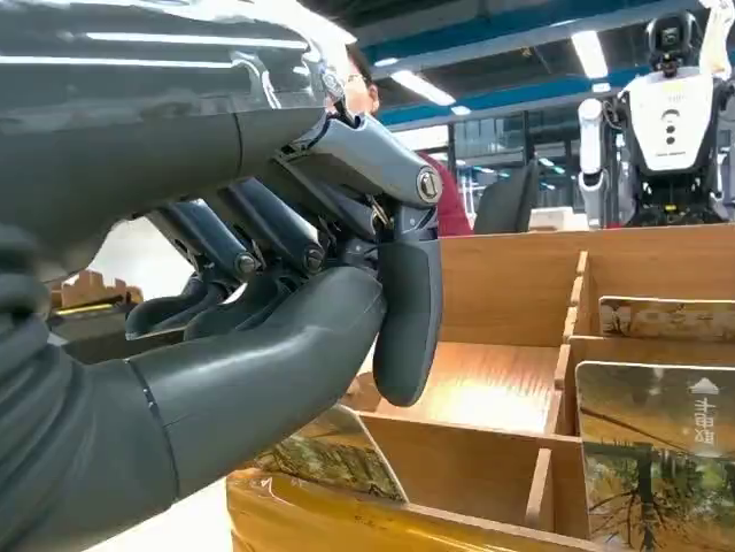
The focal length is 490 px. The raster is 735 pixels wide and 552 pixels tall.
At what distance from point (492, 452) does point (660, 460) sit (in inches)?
1.94

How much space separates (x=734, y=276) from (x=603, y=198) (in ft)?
5.339

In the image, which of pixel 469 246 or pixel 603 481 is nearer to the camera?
pixel 603 481

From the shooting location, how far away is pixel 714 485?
103 mm

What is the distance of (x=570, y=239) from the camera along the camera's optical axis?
231mm

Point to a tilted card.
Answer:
[337, 455]

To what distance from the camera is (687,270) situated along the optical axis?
209mm

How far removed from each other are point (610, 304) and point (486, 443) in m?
0.059

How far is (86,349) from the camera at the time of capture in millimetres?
544

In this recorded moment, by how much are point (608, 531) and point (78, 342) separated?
0.557m

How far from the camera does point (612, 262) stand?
223 millimetres

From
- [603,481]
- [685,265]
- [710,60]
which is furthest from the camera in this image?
[710,60]

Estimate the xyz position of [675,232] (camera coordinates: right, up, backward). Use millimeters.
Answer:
(137, 19, -209)

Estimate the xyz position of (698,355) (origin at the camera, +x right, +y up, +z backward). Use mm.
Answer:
(106, -26, -150)

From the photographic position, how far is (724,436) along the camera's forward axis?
0.098 meters

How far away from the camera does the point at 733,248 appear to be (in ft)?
0.657

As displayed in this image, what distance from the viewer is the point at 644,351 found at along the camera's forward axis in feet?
0.518

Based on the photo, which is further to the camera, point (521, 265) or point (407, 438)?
point (521, 265)
